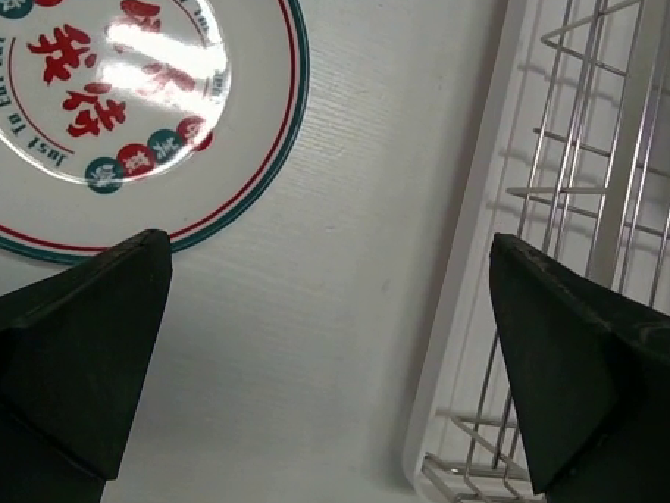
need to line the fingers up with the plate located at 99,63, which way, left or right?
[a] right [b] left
[b]
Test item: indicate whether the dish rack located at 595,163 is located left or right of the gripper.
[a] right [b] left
[a]
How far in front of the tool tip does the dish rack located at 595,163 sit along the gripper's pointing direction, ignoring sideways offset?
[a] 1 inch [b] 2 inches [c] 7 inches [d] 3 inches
[c]
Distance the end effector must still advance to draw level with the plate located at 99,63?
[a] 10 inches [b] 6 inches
[b]
